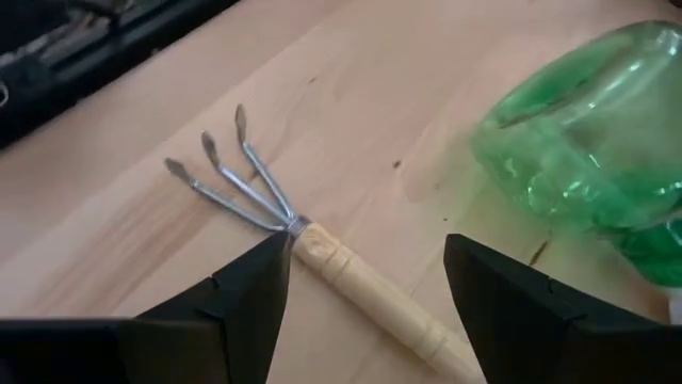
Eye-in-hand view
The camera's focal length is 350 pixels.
Centering the claw on the wooden-handled rake @ (352, 280) means moving it 0.5 centimeters to the left and 3.2 centimeters down.
For the fingertips to be even with the wooden-handled rake @ (352, 280), the arm must advance 3.0 centimeters.
